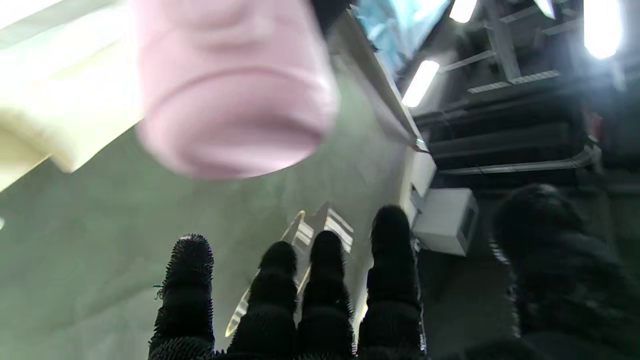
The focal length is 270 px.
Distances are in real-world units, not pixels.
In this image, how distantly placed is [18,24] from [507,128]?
354.3 cm

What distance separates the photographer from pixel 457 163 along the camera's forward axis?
9.574 feet

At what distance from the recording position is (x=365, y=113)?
1212 millimetres

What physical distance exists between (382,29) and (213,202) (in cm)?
208.1

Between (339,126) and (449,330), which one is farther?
(449,330)

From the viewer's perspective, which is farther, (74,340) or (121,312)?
(121,312)

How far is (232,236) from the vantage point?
677 mm

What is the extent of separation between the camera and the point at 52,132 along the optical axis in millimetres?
473

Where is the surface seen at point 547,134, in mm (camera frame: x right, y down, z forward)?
(2165, -450, 2493)

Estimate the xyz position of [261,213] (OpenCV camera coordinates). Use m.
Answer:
(-0.141, 0.082, 0.742)

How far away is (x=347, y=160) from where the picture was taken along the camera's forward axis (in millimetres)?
1037

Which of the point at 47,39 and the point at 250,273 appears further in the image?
the point at 250,273

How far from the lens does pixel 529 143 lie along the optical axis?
2.524m

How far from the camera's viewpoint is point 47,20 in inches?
18.14

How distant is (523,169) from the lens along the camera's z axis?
260.3 cm

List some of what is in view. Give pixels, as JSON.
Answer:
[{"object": "thermos", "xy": [230, 90]}]

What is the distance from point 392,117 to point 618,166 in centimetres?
219.9

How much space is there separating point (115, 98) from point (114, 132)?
0.072 m
